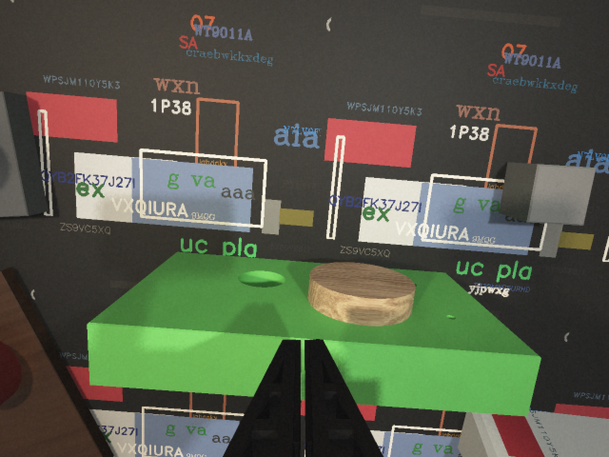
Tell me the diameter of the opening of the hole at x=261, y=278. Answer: approx. 0.025 m
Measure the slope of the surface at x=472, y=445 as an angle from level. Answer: approx. 90°
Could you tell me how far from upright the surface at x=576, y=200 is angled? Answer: approx. 90°
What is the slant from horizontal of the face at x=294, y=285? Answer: approx. 90°
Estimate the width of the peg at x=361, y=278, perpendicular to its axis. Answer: approx. 0.048 m
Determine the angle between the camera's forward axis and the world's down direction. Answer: approx. 12°
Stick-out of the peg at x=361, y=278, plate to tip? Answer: approx. 0.012 m
